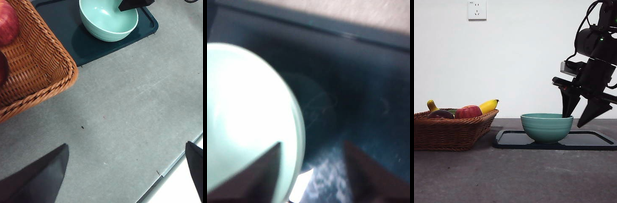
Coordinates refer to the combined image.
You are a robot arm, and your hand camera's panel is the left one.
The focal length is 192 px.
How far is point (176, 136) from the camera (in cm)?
39.6
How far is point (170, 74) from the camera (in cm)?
45.4
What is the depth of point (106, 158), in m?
0.330
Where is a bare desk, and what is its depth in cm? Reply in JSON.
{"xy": [150, 106], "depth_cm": 40.1}
